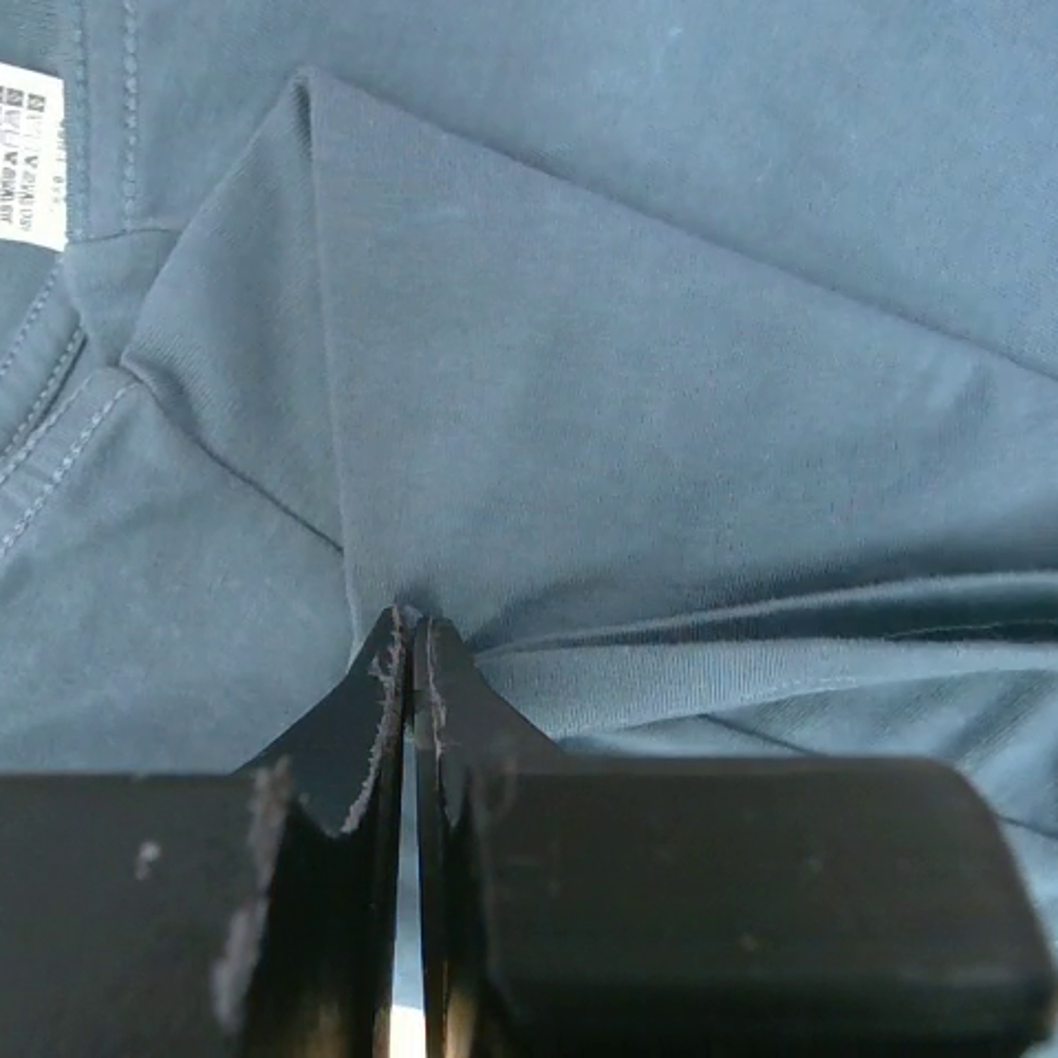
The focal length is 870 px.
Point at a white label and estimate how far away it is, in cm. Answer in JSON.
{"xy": [9, 115], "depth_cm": 13.0}
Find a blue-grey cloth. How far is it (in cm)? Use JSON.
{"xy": [682, 347], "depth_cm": 14.2}
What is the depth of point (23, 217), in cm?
13.7
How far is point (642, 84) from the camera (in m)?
0.14
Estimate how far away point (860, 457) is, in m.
0.15
